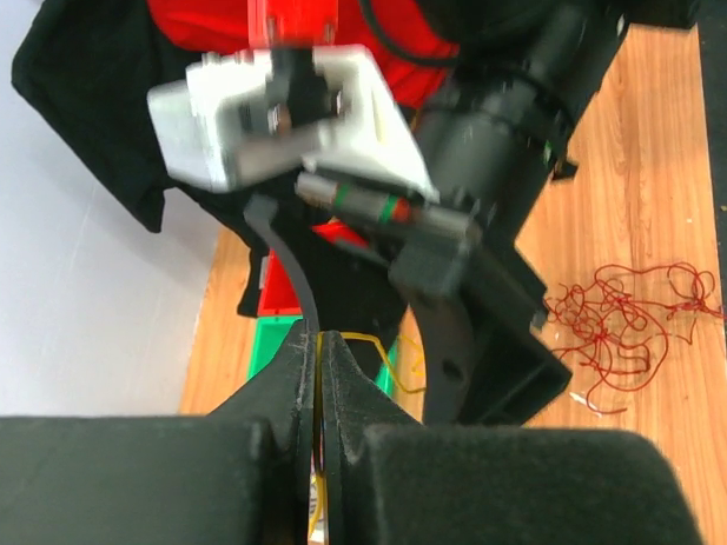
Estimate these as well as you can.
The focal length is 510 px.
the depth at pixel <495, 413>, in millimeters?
199
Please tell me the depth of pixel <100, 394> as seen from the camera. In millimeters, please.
690
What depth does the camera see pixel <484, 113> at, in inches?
7.3
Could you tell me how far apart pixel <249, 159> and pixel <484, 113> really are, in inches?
3.7
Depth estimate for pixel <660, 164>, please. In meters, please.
0.545
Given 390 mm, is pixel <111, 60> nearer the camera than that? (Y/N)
N
